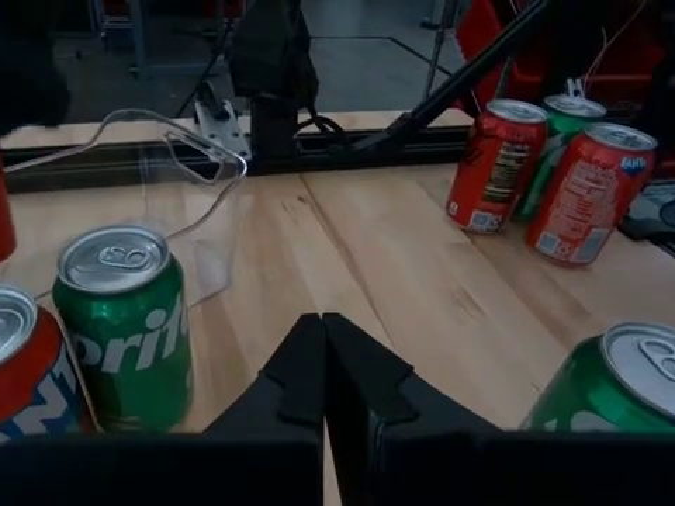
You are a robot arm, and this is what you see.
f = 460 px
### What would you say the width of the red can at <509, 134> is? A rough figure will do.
Approx. 6 centimetres

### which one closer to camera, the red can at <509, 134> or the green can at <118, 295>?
The green can

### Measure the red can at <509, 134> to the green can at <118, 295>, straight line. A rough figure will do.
Approx. 37 centimetres

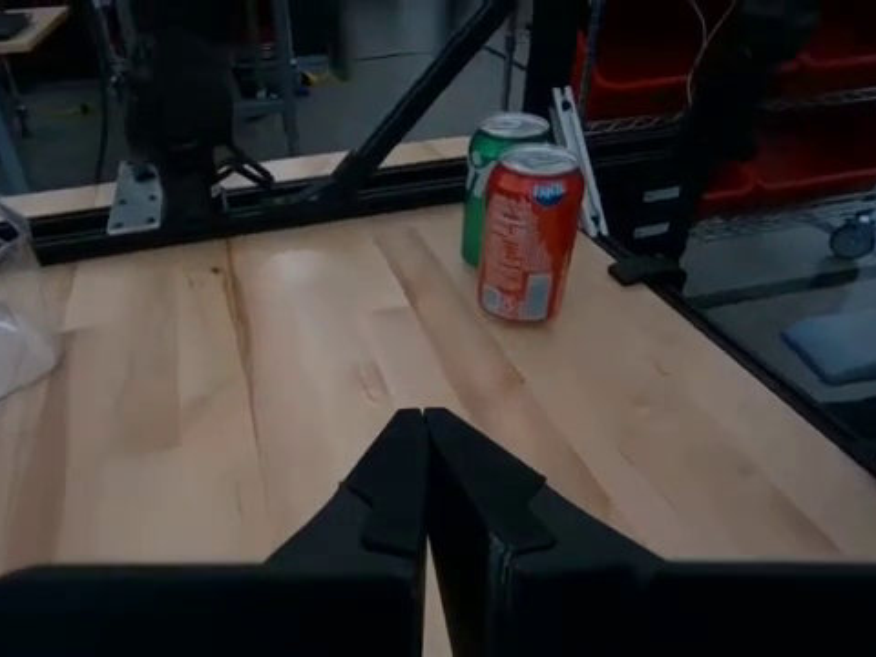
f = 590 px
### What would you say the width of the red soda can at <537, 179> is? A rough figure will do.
Approx. 6 centimetres

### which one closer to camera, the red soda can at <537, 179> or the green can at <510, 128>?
The red soda can

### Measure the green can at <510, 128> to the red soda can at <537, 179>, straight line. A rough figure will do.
Approx. 8 centimetres

